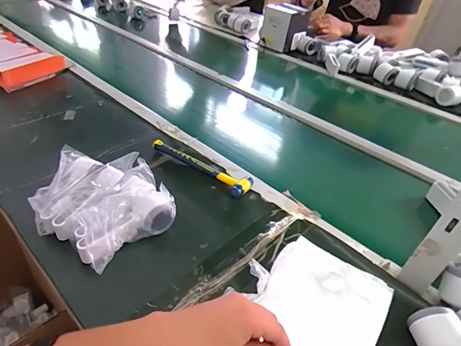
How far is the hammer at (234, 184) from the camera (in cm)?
73.3
